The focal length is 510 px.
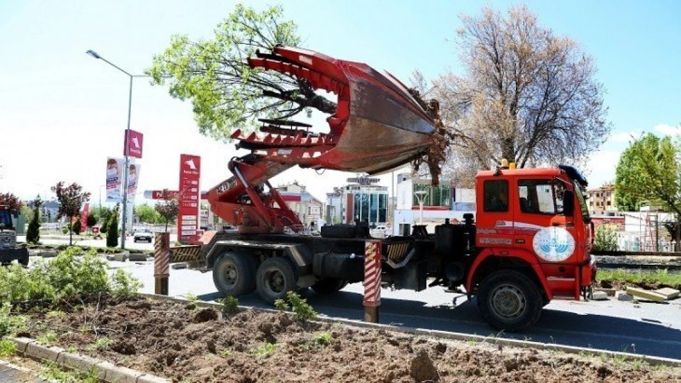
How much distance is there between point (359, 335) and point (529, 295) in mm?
3140

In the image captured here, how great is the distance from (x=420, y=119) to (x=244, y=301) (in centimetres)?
531

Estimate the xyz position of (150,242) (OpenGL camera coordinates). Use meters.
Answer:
(-17.18, -4.61, -46.12)

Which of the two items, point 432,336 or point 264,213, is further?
point 264,213

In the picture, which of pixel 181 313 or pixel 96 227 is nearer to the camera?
pixel 181 313

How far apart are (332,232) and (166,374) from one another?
555 centimetres

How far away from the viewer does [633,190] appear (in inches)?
912

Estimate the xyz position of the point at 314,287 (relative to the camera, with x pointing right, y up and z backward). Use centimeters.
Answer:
(-60, -221, -1170)

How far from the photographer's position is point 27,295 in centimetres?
860

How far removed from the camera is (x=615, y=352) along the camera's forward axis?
613 cm

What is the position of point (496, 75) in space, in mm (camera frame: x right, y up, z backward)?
(7022, 5242, -22922)

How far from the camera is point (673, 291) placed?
11.9 metres

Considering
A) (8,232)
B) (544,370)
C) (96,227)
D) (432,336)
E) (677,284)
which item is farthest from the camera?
(96,227)

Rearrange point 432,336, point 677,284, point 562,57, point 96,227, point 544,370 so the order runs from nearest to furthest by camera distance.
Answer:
point 544,370
point 432,336
point 677,284
point 562,57
point 96,227

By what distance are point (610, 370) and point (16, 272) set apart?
358 inches

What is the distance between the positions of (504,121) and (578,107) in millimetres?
4259

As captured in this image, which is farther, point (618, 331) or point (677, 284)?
point (677, 284)

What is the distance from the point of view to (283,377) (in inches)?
202

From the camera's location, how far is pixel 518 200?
8.48 meters

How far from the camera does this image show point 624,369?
528cm

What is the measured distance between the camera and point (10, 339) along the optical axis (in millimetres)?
6516

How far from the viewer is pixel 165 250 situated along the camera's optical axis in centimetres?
1096

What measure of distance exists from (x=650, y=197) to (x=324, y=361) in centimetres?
2219
